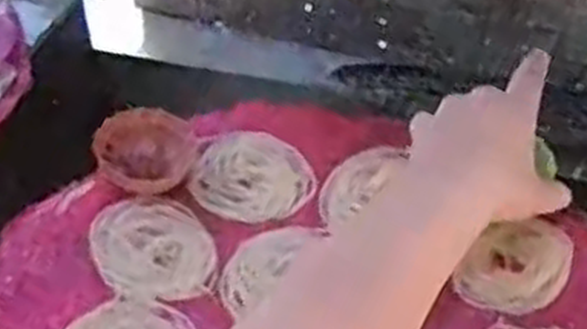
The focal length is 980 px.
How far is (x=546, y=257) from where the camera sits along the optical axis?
575 mm

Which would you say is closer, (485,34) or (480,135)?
(480,135)

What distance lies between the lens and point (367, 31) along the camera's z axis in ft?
3.372

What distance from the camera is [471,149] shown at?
51.1 cm

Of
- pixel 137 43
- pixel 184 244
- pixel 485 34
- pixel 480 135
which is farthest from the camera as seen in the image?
pixel 137 43

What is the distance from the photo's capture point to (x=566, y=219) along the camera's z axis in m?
0.605

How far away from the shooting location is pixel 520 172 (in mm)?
532

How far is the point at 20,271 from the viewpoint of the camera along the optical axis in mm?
555

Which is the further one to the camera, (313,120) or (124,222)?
(313,120)

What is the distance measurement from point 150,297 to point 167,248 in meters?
0.036

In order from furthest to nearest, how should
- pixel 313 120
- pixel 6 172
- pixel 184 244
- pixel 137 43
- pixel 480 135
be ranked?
pixel 137 43 > pixel 6 172 > pixel 313 120 > pixel 184 244 > pixel 480 135

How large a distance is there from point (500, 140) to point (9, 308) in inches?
11.02

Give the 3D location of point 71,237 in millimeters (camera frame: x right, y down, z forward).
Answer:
(-130, 43, 577)

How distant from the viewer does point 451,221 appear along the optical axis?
481 mm

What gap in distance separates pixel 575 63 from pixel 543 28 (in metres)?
0.048

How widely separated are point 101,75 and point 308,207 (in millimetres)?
277

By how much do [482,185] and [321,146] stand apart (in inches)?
6.28

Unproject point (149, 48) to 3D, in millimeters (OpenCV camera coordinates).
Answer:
(-159, -129, 1084)

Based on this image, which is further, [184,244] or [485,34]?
[485,34]

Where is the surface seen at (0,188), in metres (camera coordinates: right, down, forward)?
(-0.213, 0.018, 0.721)

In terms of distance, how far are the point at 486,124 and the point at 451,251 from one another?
0.282ft

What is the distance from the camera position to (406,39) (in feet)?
3.299

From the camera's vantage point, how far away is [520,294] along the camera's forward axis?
0.559 metres
